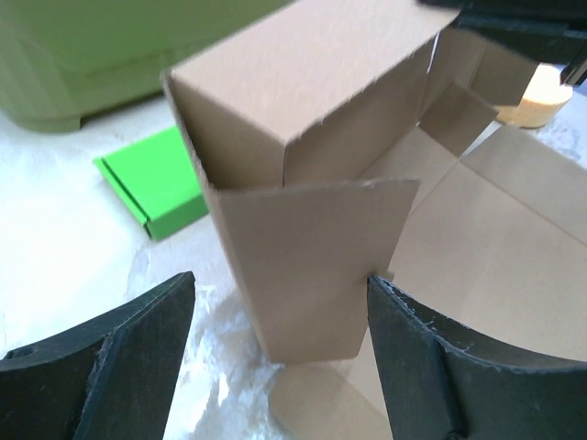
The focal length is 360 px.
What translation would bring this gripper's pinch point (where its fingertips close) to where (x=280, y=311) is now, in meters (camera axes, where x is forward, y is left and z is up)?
(0.022, 0.001, -0.018)

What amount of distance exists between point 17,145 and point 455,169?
42.8 cm

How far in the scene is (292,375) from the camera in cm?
24.6

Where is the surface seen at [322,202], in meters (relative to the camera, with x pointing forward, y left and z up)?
(0.109, -0.007, 0.006)

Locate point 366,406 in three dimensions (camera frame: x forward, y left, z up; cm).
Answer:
(24.2, -4.6, -12.5)

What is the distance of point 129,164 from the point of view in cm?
29.4

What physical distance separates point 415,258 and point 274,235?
22.5 cm

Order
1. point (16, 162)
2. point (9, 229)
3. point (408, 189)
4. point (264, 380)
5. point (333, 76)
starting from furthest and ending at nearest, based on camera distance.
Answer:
1. point (16, 162)
2. point (9, 229)
3. point (264, 380)
4. point (333, 76)
5. point (408, 189)

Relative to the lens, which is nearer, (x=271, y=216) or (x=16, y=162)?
(x=271, y=216)

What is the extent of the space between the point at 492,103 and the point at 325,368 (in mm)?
335

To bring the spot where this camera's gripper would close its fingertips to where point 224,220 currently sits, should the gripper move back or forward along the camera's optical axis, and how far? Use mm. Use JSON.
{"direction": "back", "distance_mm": 35}

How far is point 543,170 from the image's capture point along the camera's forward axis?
38.7cm

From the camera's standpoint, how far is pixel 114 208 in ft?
0.979

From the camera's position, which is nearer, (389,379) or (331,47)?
(389,379)

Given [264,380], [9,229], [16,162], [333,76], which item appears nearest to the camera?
[333,76]

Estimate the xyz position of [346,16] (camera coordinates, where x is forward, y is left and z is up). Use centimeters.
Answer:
(15.8, -2.1, 9.2)

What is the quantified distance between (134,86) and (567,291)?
439 millimetres

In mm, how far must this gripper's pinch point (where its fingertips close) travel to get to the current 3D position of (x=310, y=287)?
14

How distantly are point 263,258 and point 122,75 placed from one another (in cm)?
27.8

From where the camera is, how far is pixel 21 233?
0.275 metres

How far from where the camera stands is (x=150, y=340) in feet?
0.337

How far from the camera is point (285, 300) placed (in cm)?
16.1

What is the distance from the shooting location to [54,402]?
0.062 meters

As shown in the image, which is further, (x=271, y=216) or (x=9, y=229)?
(x=9, y=229)

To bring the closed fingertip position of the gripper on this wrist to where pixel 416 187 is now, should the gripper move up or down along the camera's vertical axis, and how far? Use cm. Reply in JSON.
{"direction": "up", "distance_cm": 3.5}

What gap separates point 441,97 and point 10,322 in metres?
0.418

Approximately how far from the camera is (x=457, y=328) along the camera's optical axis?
0.089 meters
